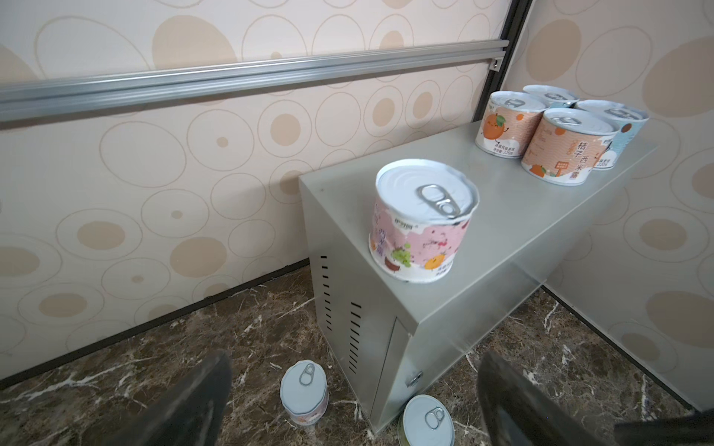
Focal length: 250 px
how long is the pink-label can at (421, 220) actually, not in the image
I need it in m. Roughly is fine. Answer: 0.09 m
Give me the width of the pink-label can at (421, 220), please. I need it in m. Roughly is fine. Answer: 0.06 m
